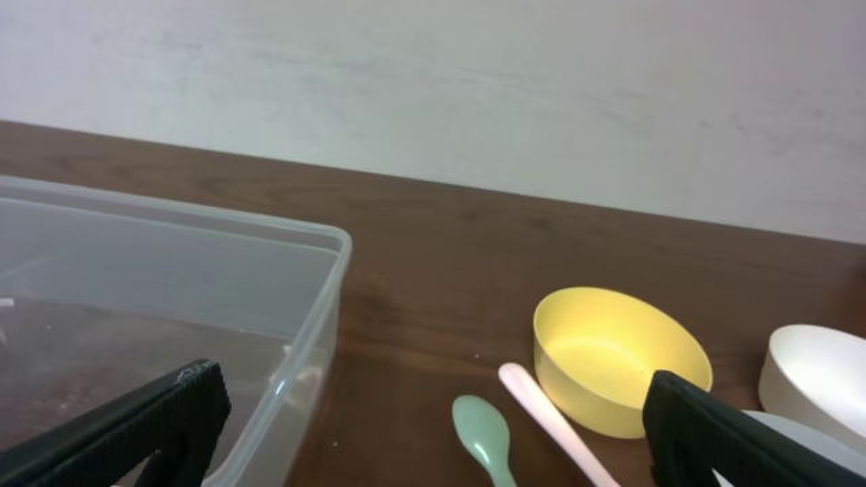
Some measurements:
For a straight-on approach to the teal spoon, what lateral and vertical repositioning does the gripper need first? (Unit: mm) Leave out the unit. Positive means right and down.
[32, 152]
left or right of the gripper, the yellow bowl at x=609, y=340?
right
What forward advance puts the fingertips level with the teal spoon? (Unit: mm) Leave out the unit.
138
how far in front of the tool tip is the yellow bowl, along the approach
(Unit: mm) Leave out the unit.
219
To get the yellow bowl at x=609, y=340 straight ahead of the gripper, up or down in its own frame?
down
